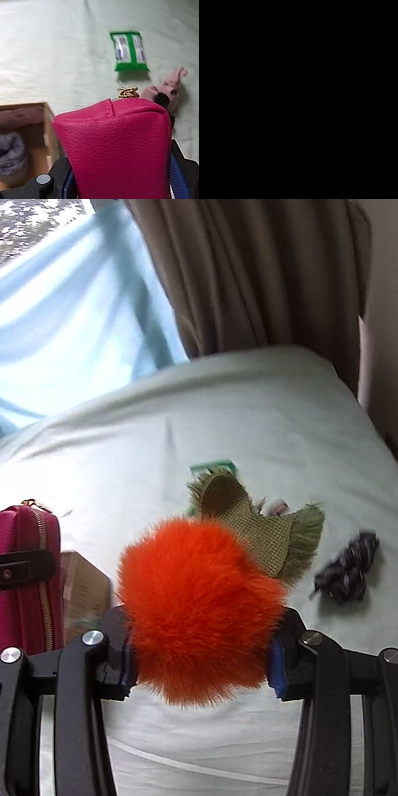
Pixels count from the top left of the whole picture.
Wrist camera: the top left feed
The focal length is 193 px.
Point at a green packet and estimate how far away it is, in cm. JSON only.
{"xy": [129, 52], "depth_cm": 41.0}
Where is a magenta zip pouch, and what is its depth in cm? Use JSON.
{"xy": [120, 169], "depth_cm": 8.3}
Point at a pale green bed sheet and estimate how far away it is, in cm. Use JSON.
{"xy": [17, 44], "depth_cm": 40.1}
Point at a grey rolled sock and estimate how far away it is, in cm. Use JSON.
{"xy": [7, 159], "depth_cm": 25.9}
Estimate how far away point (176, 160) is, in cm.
8.9
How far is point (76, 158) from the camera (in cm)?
8.0
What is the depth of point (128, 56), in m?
0.41
